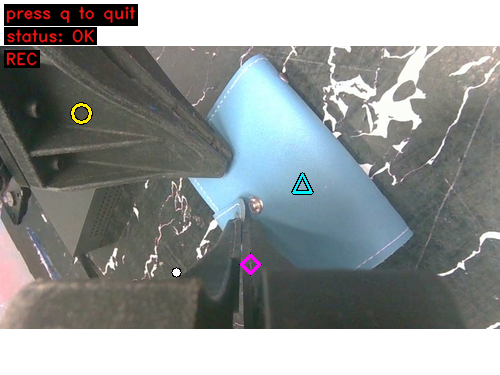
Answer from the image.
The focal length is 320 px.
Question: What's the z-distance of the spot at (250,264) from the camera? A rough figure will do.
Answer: The depth is 0.09m.

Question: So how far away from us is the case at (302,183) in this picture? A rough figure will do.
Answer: About 0.13m.

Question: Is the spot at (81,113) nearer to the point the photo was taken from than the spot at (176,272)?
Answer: Yes.

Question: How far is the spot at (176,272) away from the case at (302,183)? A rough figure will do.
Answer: Close to 0.15m.

